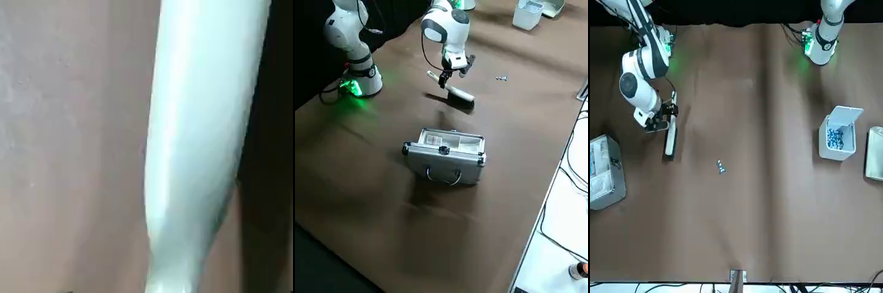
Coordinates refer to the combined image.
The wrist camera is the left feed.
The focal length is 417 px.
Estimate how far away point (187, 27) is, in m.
0.136
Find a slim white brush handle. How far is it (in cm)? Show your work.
Pixel: (207, 88)
Edge pixels: (147, 144), (240, 158)
Size in the image = sqrt((240 - 147)^2 + (158 - 144)^2) = 94 px
Physical size ≈ 3.4 cm
Distance from the camera = focal length * physical size / size in the image = 417 * 3.4 / 94 = 15.1 cm
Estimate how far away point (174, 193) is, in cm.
15.0
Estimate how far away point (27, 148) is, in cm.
22.5
